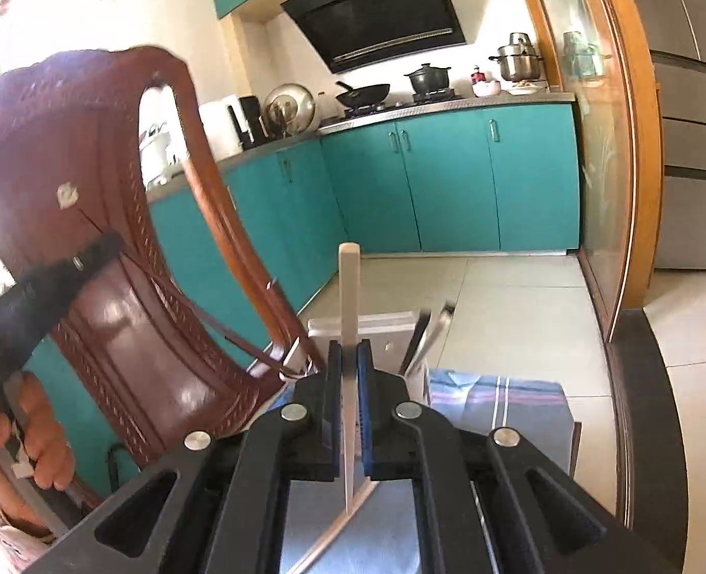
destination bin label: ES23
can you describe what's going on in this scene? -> a gripper is holding a pale wooden stick upright in front of a white container on a cloth-covered surface. on the left there's a carved wooden chair and a hand holding a dark device. behind it all is a kitchen with cabinets, pots and a range hood.
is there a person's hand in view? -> yes, on the left
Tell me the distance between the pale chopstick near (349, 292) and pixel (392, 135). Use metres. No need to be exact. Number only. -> 1.47
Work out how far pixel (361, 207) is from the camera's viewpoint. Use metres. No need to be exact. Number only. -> 1.66
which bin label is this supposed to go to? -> it should go to the bin labelled ES23.
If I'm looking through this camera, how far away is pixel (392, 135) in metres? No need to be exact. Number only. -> 1.37
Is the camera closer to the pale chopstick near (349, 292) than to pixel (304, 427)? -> nope
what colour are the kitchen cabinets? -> teal green
